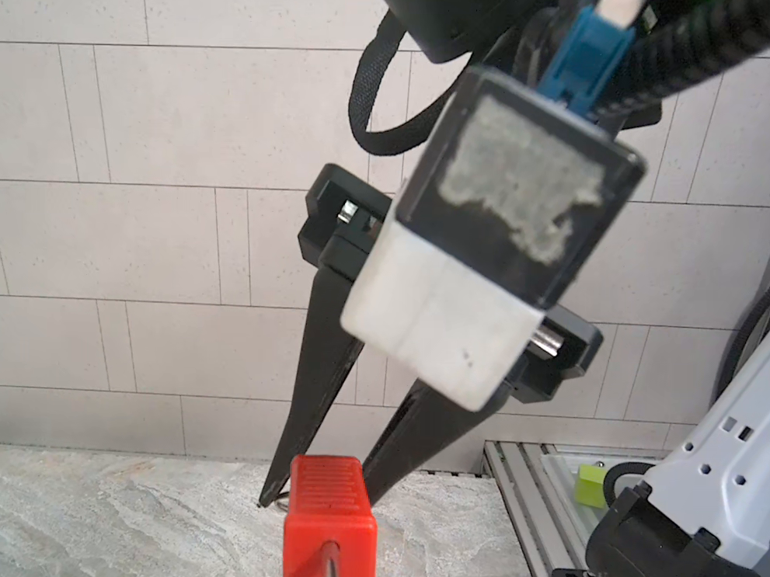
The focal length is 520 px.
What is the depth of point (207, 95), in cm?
56.3
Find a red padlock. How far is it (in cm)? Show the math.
Location: (330, 526)
Endpoints: (282, 561), (376, 563)
Size in pixels = sqrt((376 - 282)^2 + (563 - 561)^2) = 94 px
Actual size: about 2.1 cm
Distance = focal length * actual size / size in pixels = 520 * 2.1 / 94 = 11.6 cm
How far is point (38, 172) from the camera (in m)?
0.604
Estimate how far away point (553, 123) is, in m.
0.077
